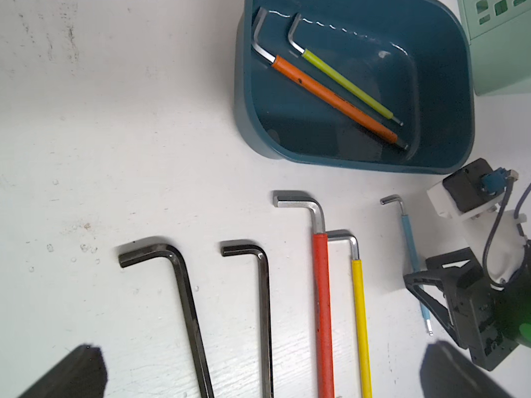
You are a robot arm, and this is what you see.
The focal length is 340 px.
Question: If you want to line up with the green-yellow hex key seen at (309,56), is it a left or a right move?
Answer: Easy: right.

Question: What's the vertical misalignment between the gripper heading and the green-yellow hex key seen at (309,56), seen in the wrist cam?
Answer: Shift 2.9 centimetres up to line up.

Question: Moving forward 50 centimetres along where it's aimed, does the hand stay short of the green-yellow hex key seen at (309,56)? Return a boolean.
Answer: False

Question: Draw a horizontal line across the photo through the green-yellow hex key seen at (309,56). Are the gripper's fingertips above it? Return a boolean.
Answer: False.

